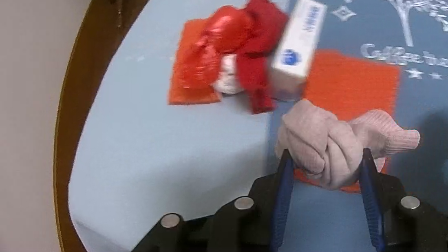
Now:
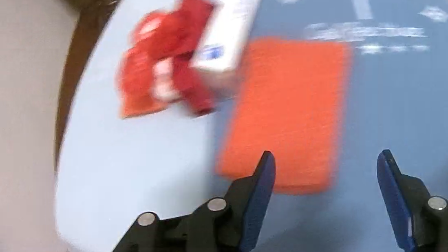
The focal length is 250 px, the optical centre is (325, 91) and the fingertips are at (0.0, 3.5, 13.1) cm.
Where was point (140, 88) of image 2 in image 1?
[203, 80]
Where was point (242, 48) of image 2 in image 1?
[312, 57]
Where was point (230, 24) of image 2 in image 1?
[304, 33]
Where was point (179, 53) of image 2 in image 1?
[245, 52]
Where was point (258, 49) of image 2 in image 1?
[321, 60]
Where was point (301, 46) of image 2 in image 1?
[361, 63]
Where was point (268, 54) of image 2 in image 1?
[330, 66]
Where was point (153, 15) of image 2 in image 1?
[224, 11]
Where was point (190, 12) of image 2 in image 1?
[258, 14]
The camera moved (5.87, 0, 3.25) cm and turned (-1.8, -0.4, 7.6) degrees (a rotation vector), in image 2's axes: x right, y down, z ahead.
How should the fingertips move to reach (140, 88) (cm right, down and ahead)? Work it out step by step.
Match in image 1: (203, 80)
Lens distortion: too large to triangulate
Estimated depth ≈ 18.6 cm
Right of the camera ≈ -17.3 cm
Down from the camera ≈ -0.3 cm
From the fingertips = (right, down, depth) − fingertips = (-17.3, -0.3, 18.6) − (0.0, 3.5, 13.1) = (-17.3, -3.8, 5.5) cm
If I closed now, would that point be between the fingertips? no
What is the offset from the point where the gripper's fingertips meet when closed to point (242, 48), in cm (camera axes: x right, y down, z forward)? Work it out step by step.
Match in image 1: (312, 57)
Lens distortion: small
Corrected for the turn = (312, 57) rotated by (1.8, 0.4, -7.6) degrees = (309, 51)
Disparity in x = 309 − 242 = 67 px
Pixels from centre = 309 − 325 = -16 px
Depth = (focal length × move right − pixels from centre × move ahead) ÷ disparity = (250 × 5.87 − (-16) × 3.25) ÷ 67 = (1467.5 − (-52)) ÷ 67 = 1519.5 ÷ 67 = 22.7 cm
Right of the camera ≈ -7.9 cm
Down from the camera ≈ -4.1 cm
From the fingertips = (right, down, depth) − fingertips = (-7.9, -4.1, 22.7) − (0.0, 3.5, 13.1) = (-7.9, -7.6, 9.6) cm
If I closed now, would that point be between the fingertips? no
